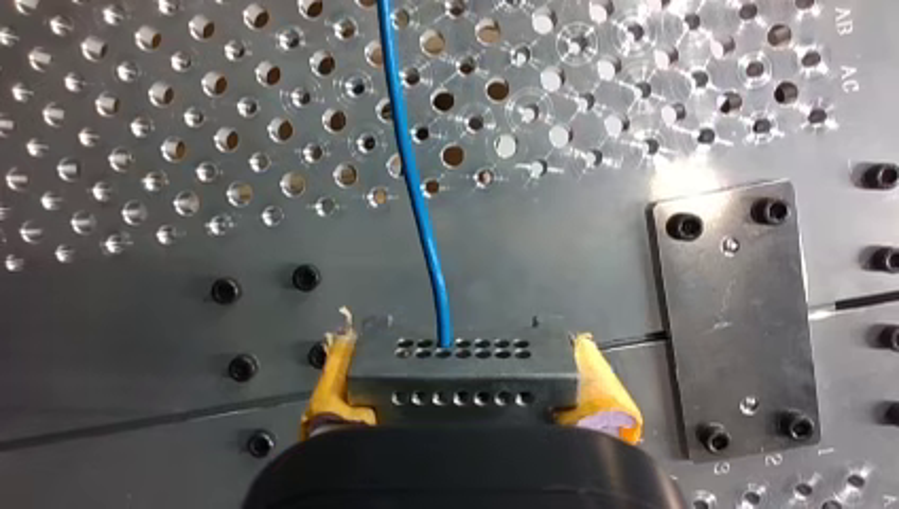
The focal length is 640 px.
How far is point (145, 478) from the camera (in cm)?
25.2
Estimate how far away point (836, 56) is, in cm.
22.5
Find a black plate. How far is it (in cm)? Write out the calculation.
Position in the image: (736, 319)
Edge pixels: (718, 189), (755, 453)
Size in pixels = √((755 - 718)² + (453 - 189)²) = 267 px
Physical size ≈ 10.0 cm
Distance = focal length · physical size / size in pixels = 640 · 10.0 / 267 = 24.0 cm
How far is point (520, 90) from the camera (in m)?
0.229
